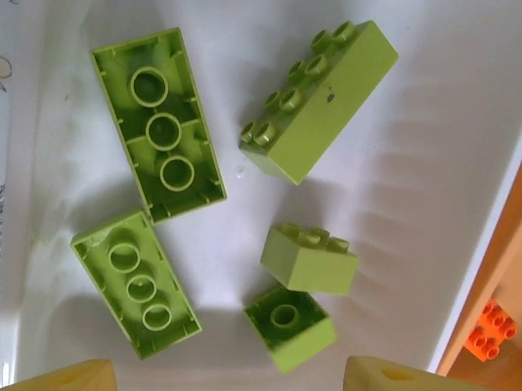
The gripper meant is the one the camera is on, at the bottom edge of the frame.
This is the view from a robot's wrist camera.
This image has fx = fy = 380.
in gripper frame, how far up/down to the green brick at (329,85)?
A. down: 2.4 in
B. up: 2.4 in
B. up: 2.4 in
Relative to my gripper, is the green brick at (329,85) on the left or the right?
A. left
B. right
B. right
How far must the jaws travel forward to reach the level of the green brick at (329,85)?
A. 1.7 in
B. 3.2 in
B. 3.2 in
